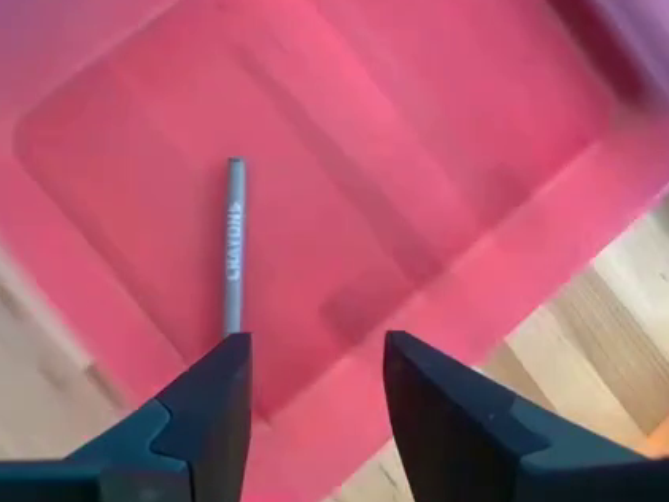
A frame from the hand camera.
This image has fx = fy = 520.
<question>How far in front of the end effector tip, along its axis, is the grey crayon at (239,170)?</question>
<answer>12.4cm ahead.</answer>
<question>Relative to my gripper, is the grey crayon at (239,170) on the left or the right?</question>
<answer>Left for the grey crayon at (239,170).</answer>
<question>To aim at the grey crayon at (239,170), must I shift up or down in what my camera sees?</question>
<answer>That's a move up.</answer>
